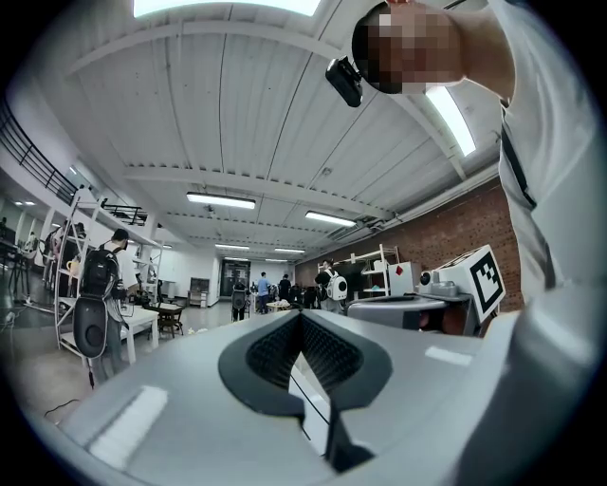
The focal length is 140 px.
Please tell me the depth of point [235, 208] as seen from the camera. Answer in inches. 127.1 in, roughly.
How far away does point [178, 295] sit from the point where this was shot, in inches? Its depth is about 186.8 in.
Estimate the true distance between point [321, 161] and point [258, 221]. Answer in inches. It's about 103.7 in.
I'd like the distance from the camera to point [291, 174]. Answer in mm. The camera is 2234 mm from point [291, 174].
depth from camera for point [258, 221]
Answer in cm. 402.0 cm.
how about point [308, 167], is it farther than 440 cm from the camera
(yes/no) No.
